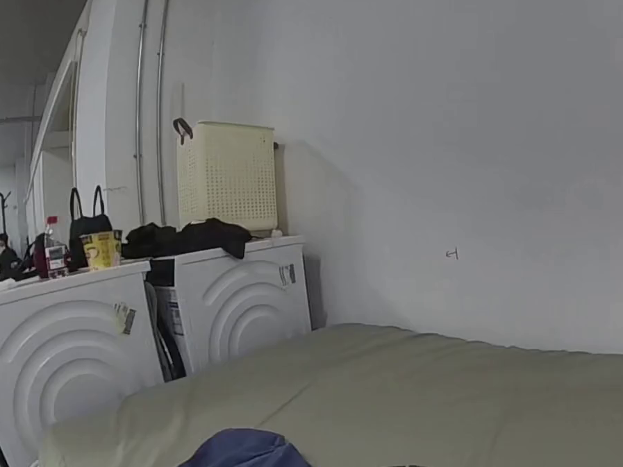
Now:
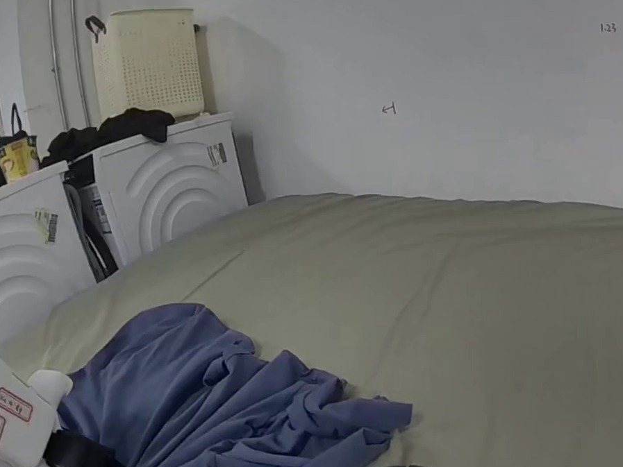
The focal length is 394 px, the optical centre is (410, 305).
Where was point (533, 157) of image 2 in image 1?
[582, 309]
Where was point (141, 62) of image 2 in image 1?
[223, 174]
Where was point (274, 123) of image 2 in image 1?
[342, 251]
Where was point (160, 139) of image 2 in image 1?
[238, 254]
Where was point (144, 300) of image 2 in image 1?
[220, 418]
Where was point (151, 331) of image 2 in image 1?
[235, 454]
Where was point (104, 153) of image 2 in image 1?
[185, 260]
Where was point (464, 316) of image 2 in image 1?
out of view
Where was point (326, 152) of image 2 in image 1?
[389, 286]
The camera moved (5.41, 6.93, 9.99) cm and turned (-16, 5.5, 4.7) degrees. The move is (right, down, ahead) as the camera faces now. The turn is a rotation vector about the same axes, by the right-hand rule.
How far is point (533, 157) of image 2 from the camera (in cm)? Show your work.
Same point in image 1: (582, 309)
Lens distortion: too large to triangulate
Estimated depth: about 99.5 cm
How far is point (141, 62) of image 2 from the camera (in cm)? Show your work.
Same point in image 1: (223, 174)
Lens distortion: too large to triangulate
Estimated depth: about 100.6 cm
